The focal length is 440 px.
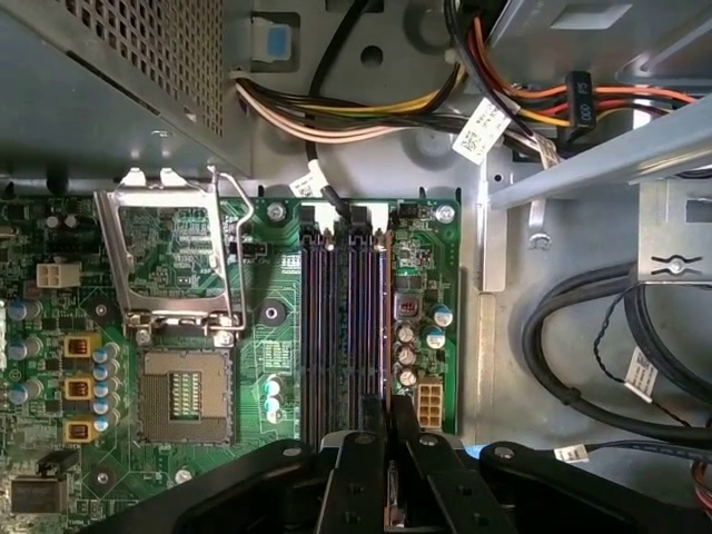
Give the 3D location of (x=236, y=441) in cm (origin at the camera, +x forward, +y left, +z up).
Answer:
(19.2, 5.3, -7.4)

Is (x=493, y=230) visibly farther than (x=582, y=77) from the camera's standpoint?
Yes

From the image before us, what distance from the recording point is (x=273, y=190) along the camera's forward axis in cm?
19.6

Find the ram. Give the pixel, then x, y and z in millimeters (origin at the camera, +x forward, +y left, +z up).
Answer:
(386, 323), at (178, -12, -21)

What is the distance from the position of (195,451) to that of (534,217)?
0.18 meters

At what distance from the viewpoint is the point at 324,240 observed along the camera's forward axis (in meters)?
0.18

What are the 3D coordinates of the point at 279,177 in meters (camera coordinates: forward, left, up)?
(0.196, 0.034, 0.042)

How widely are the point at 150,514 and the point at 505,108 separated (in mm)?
150

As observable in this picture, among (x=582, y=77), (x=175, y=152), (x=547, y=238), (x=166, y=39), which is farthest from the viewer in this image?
(x=547, y=238)

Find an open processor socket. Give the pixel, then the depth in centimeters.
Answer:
[184,389], 19.0 centimeters

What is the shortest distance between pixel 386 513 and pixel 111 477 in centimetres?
16.4

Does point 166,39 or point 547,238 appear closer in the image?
point 166,39

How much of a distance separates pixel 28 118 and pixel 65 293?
4.08 inches

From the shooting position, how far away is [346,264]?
182mm

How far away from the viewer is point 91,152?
14.6 centimetres

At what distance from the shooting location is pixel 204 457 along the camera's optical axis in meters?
0.19

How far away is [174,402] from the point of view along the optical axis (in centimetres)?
19.0

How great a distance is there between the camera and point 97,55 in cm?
8.1

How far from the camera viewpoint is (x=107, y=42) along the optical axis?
0.08 metres
